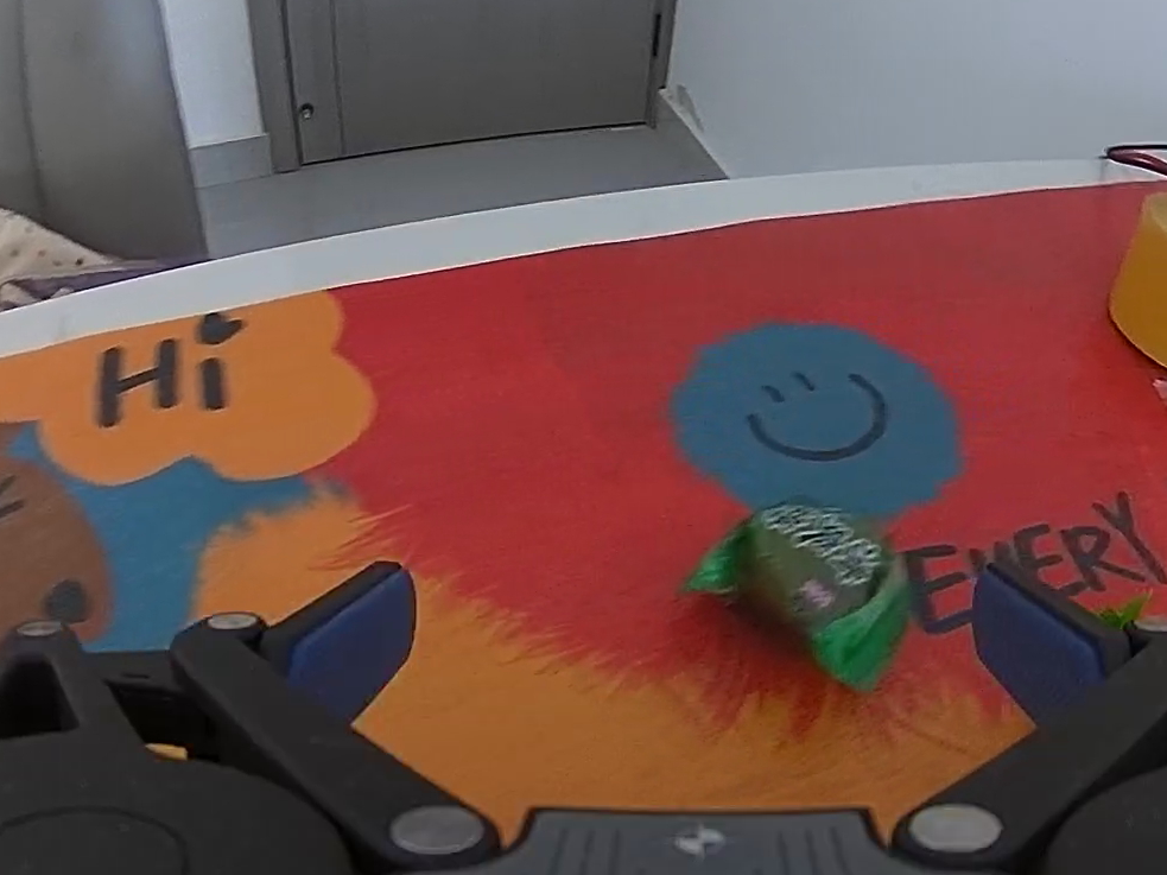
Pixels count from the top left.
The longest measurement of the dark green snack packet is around 0.05 meters.
